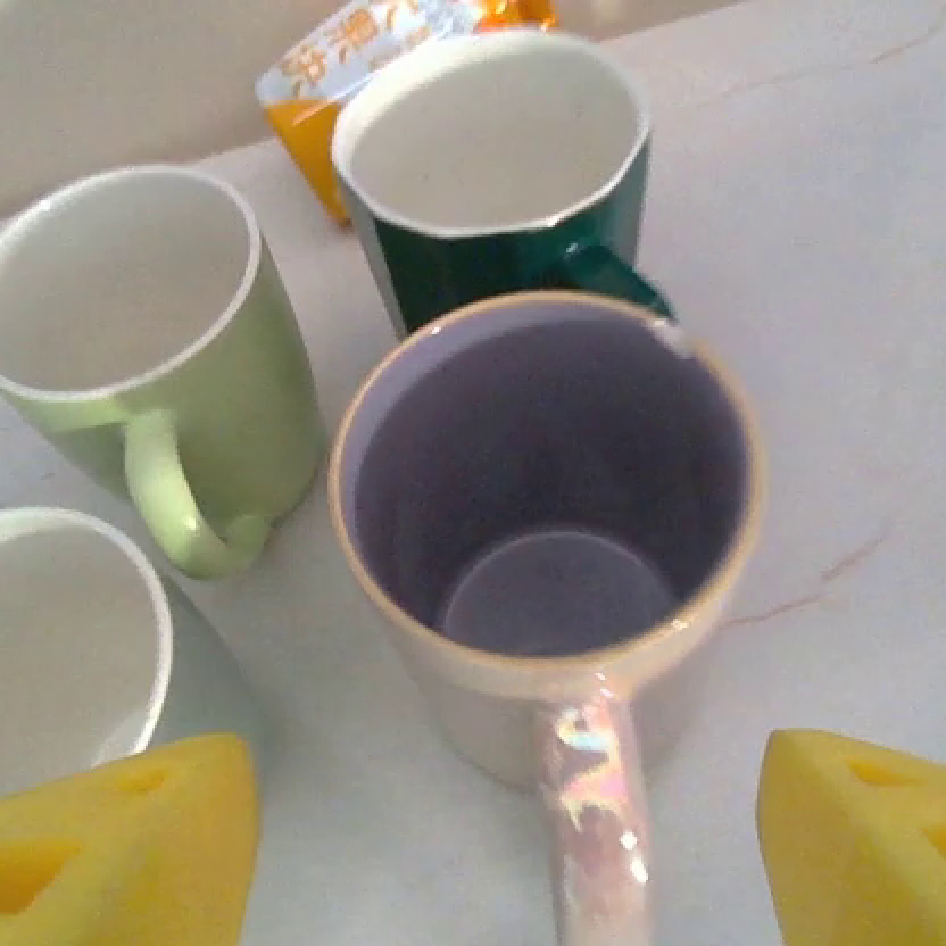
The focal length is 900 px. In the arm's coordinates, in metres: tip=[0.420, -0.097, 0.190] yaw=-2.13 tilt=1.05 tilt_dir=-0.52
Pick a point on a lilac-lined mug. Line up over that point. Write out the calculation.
Lilac-lined mug: at (544, 515)
Going straight down, the gripper lands at: (545, 890)
Offset right in the picture ≈ 0.001 m
Offset up in the picture ≈ 0.114 m
Picture right, in the arm's axes = (cos(yaw), sin(yaw)) = (cos(-2.13), sin(-2.13)) = (-0.531, -0.848)
Picture up, in the arm's axes = (-sin(yaw), cos(yaw)) = (0.848, -0.531)
Move = offset right × picture right + offset up × picture up = 0.001 × (-0.531, -0.848) + 0.114 × (0.848, -0.531) = (0.096, -0.061) m
Target = tip + move = (0.420, -0.097) + (0.096, -0.061) = (0.516, -0.158) m
Distance to move = √(0.096² + (-0.061)²) = 0.114 m
Already lined up (within 0.02 m)? 0.114 ≥ 0.02, so no
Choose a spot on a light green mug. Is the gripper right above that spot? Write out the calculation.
Light green mug: at (137, 344)
Going straight down, the gripper lands at: (545, 890)
Offset right in the picture ≈ -0.122 m
Offset up in the picture ≈ 0.159 m
Picture right, in the arm's axes = (cos(yaw), sin(yaw)) = (cos(-2.13), sin(-2.13)) = (-0.531, -0.848)
Picture up, in the arm's axes = (-sin(yaw), cos(yaw)) = (0.848, -0.531)
Move = offset right × picture right + offset up × picture up = -0.122 × (-0.531, -0.848) + 0.159 × (0.848, -0.531) = (0.200, 0.019) m
Target = tip + move = (0.420, -0.097) + (0.200, 0.019) = (0.620, -0.078) m
Distance to move = √(0.200² + 0.019²) = 0.201 m
Lined up (within 0.02 m)? 0.201 ≥ 0.02, so no
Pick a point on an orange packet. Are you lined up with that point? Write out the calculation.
Orange packet: at (401, 14)
Going straight down, the gripper lands at: (545, 890)
Offset right in the picture ≈ -0.043 m
Offset up in the picture ≈ 0.296 m
Picture right, in the arm's axes = (cos(yaw), sin(yaw)) = (cos(-2.13), sin(-2.13)) = (-0.531, -0.848)
Picture up, in the arm's axes = (-sin(yaw), cos(yaw)) = (0.848, -0.531)
Move = offset right × picture right + offset up × picture up = -0.043 × (-0.531, -0.848) + 0.296 × (0.848, -0.531) = (0.274, -0.121) m
Target = tip + move = (0.420, -0.097) + (0.274, -0.121) = (0.694, -0.218) m
Distance to move = √(0.274² + (-0.121)²) = 0.300 m
Lined up (within 0.02 m)? 0.300 ≥ 0.02, so no
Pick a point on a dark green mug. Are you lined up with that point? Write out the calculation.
Dark green mug: at (492, 148)
Going straight down, the gripper lands at: (545, 890)
Offset right in the picture ≈ -0.007 m
Offset up in the picture ≈ 0.183 m
Picture right, in the arm's axes = (cos(yaw), sin(yaw)) = (cos(-2.13), sin(-2.13)) = (-0.531, -0.848)
Picture up, in the arm's axes = (-sin(yaw), cos(yaw)) = (0.848, -0.531)
Move = offset right × picture right + offset up × picture up = -0.007 × (-0.531, -0.848) + 0.183 × (0.848, -0.531) = (0.159, -0.091) m
Target = tip + move = (0.420, -0.097) + (0.159, -0.091) = (0.579, -0.188) m
Distance to move = √(0.159² + (-0.091)²) = 0.183 m
Lined up (within 0.02 m)? 0.183 ≥ 0.02, so no
